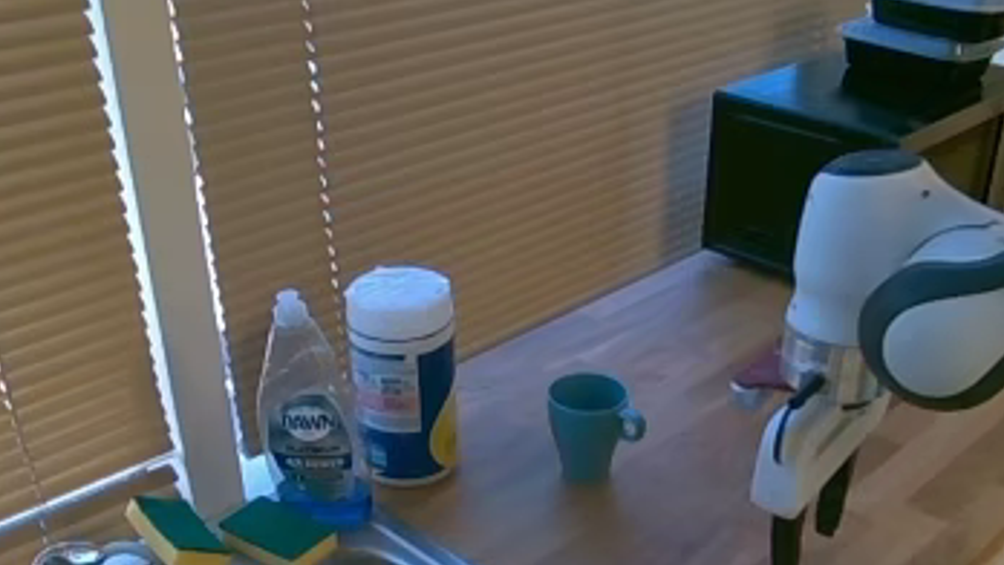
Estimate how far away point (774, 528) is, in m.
0.938
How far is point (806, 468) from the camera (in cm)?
86.9
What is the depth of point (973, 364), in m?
0.721
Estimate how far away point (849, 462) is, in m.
0.984
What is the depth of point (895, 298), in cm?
73.9
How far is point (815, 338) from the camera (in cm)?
86.8
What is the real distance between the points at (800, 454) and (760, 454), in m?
0.031
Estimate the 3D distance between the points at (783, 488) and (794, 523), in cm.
6.8
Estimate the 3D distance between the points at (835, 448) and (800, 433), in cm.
7.8
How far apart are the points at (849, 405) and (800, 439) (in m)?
0.071
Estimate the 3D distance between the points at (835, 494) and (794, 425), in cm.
17.9
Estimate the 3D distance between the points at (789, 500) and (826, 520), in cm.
17.4
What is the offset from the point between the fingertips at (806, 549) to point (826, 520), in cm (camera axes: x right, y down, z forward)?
2.4, -2.3, 2.3
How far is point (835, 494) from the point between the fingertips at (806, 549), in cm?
5.4
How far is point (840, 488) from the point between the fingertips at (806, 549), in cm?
6.0
